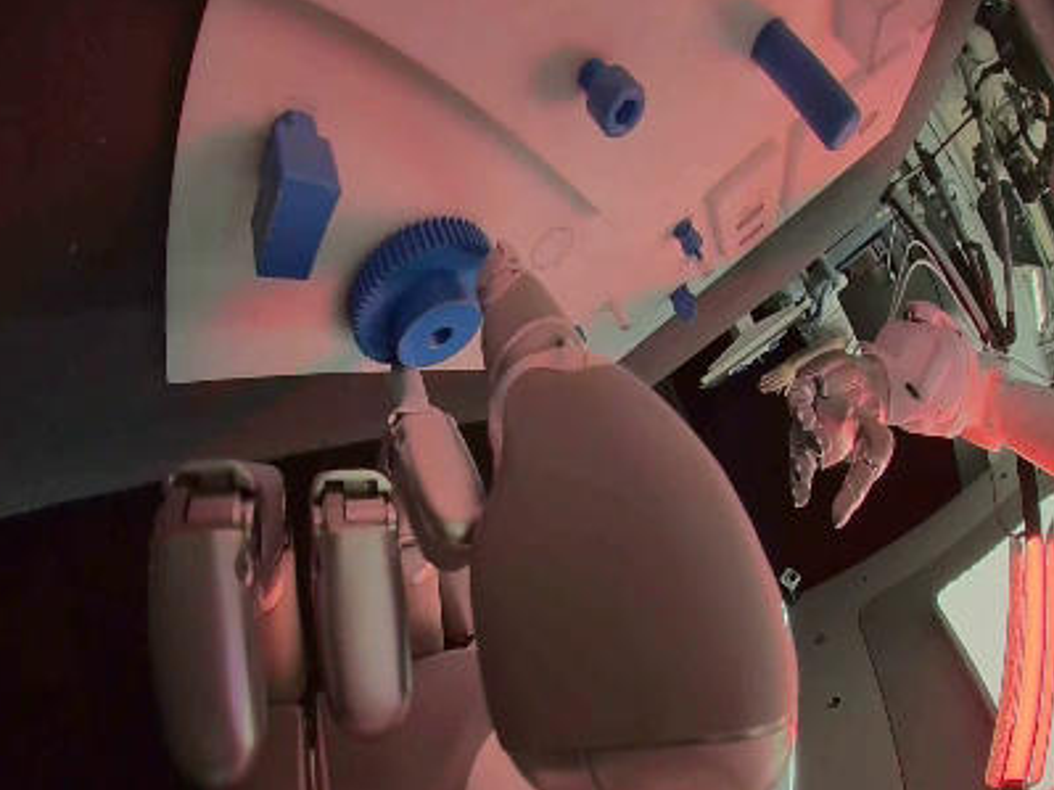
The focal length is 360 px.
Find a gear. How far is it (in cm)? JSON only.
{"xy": [421, 291], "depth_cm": 11.5}
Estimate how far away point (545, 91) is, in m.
0.072
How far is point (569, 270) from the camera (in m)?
0.177
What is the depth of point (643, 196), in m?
0.134
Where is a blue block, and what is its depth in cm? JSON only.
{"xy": [294, 194], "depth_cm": 5.4}
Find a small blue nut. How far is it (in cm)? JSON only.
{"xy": [611, 93], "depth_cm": 6.5}
